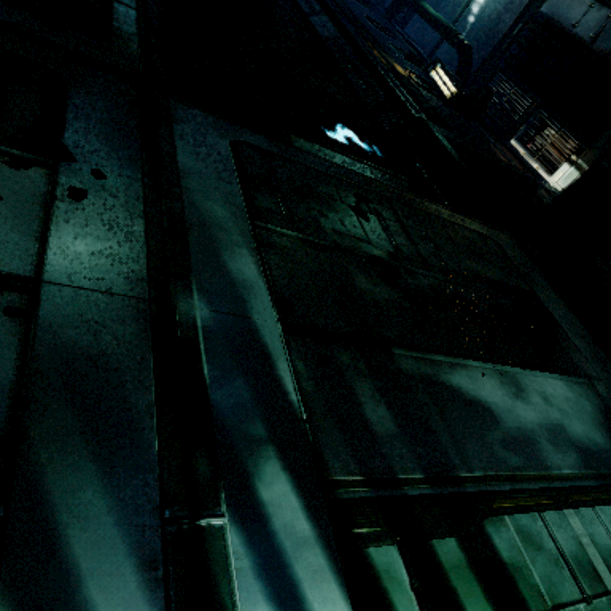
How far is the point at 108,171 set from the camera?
231 centimetres

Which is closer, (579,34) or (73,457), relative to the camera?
(73,457)

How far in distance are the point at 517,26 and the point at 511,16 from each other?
0.35 metres

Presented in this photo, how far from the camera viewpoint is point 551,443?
2.66m

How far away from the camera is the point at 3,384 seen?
4.71 feet

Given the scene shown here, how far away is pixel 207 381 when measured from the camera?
1805mm

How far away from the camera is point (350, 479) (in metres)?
1.82

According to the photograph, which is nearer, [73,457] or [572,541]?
[73,457]

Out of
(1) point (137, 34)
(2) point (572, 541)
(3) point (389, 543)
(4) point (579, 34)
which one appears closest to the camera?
(3) point (389, 543)

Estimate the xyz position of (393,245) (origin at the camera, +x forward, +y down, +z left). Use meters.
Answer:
(3.33, -0.41, -0.60)

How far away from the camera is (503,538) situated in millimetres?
2029

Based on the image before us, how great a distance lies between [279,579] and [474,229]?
366 cm

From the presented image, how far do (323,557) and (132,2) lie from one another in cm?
410

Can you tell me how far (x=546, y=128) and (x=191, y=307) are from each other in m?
9.05

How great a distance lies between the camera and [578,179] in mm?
7860

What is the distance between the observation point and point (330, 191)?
3385mm

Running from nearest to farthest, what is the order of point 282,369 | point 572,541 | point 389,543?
1. point 389,543
2. point 282,369
3. point 572,541

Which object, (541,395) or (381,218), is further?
(381,218)

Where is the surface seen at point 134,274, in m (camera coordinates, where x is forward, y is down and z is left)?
(1.96, -0.13, 0.64)

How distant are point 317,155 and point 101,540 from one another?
2988 millimetres

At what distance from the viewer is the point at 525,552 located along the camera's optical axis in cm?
204

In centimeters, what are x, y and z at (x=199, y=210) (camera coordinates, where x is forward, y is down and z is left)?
(246, -47, 50)

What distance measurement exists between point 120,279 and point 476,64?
35.5 ft
